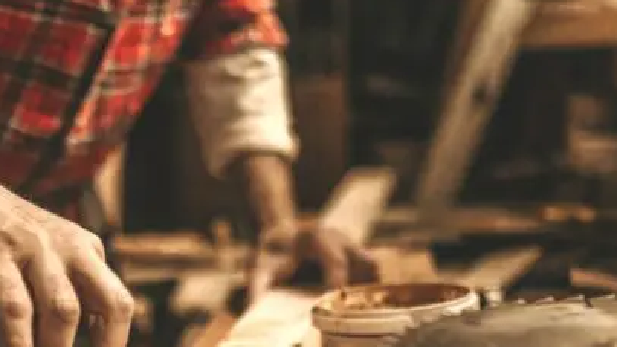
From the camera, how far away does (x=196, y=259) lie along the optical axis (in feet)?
9.26

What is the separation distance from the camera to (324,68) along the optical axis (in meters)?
4.95

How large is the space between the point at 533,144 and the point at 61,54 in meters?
3.17

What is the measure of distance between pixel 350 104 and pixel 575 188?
5.88ft

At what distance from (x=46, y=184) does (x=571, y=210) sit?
1394mm

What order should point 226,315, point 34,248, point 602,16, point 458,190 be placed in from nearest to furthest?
point 34,248 < point 226,315 < point 602,16 < point 458,190

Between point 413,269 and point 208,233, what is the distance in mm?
1690

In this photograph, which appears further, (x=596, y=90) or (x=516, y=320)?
(x=596, y=90)

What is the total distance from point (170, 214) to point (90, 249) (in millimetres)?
3528

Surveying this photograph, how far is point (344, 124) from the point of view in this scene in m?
4.18

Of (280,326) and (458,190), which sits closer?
(280,326)

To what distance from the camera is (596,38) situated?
243 cm

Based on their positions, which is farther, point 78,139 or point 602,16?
point 602,16

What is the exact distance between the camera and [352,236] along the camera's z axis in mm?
2248

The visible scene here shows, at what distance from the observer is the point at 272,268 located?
6.59 ft

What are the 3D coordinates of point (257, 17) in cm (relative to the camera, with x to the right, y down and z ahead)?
(-9, -28, 218)

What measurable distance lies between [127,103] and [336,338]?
27.5 inches

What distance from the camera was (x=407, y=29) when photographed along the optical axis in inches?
207

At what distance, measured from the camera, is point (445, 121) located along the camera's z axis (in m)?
3.42

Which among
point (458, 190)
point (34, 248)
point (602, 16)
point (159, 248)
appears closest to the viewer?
point (34, 248)

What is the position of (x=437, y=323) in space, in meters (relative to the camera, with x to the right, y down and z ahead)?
(0.11, 0.13, 1.01)

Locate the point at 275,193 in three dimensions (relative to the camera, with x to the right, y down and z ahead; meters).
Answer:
(-0.06, 0.04, 2.15)

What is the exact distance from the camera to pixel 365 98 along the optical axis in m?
5.08
